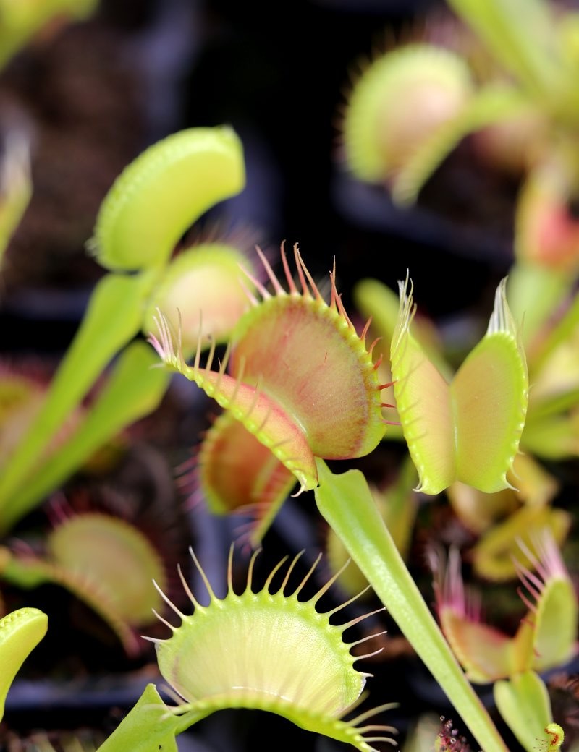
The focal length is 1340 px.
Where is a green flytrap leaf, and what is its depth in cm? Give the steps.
Pixel: (463, 403)
Edges: (407, 279), (467, 484)
Size in the image = √((467 − 407)² + (484 − 279)²) = 214 px
Actual size ≈ 2.4 cm
Depth = focal length × actual size / size in the image = 1340 × 2.4 / 214 = 15.0 cm
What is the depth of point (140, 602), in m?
0.194
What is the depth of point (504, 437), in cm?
14.8
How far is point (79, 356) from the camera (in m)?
0.193
